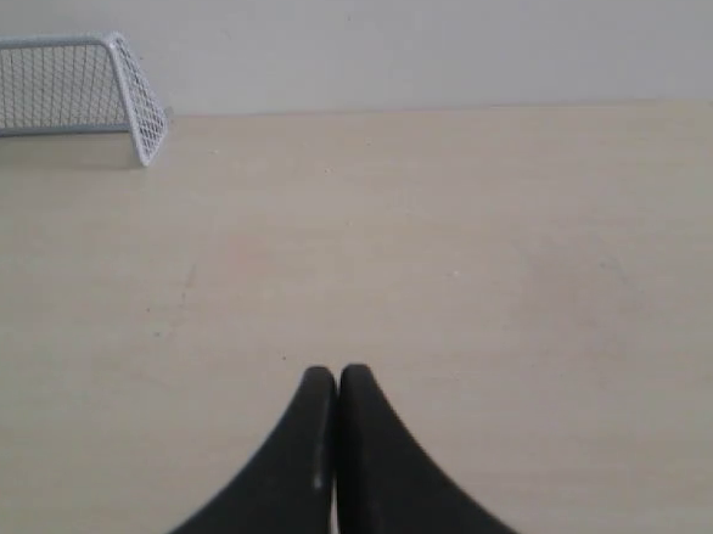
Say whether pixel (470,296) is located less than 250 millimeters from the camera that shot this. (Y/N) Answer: N
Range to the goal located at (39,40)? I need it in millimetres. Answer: I'd say 532 millimeters.
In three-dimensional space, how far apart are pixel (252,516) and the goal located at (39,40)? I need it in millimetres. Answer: approx 585 millimeters
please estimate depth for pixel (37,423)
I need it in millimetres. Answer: The camera is 330 millimeters from pixel (37,423).
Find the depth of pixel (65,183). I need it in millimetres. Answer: It's roughly 555 millimeters from the lens.
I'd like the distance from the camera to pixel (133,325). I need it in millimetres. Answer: Roughly 391 millimeters.
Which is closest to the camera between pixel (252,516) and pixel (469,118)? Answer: I'd say pixel (252,516).
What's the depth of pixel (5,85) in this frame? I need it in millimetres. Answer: I'd say 624 millimeters.
